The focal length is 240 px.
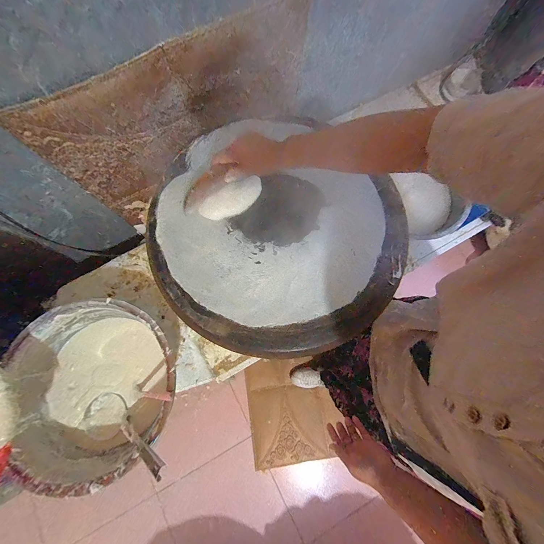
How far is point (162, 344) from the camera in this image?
2.022ft

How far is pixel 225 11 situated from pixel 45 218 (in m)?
0.708

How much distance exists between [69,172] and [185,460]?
1.288m

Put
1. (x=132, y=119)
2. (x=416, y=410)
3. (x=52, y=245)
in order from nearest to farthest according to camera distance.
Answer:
(x=416, y=410) < (x=132, y=119) < (x=52, y=245)

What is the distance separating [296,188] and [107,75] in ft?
1.386

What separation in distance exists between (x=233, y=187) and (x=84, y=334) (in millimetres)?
608

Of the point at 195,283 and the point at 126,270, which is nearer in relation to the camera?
the point at 195,283

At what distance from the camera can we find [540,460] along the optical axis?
6.82 inches

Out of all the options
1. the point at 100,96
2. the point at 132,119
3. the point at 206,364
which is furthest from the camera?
the point at 206,364

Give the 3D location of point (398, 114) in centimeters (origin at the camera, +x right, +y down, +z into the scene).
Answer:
(17.1, -21.4, 33.0)

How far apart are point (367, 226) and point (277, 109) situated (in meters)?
0.488

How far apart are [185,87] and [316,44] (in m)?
0.383

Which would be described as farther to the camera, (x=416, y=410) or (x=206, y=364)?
(x=206, y=364)

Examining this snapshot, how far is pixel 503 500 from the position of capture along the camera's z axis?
189mm

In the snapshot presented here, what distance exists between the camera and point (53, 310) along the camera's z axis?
613mm

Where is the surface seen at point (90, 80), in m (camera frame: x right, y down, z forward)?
(-0.343, -0.362, 0.460)

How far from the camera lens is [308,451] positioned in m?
1.166

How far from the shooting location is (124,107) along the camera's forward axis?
1.729ft

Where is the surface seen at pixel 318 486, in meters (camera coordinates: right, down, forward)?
(0.221, 1.010, 1.150)

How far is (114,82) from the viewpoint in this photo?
0.480 m

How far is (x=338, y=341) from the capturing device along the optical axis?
463 millimetres

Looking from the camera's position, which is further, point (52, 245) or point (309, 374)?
point (309, 374)

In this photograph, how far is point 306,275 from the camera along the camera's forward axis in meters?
0.480
